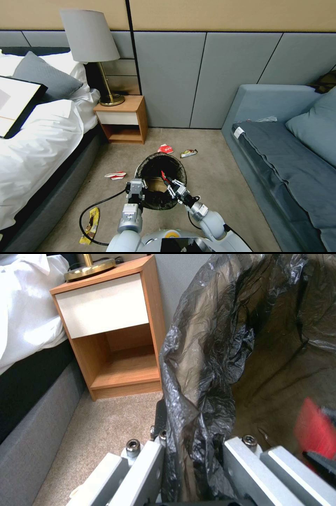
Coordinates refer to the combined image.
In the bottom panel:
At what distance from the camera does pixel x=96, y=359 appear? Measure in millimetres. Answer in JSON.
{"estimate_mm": 874}
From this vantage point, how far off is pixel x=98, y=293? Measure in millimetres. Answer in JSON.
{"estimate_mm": 612}
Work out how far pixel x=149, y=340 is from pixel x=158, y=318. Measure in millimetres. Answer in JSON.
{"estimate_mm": 239}
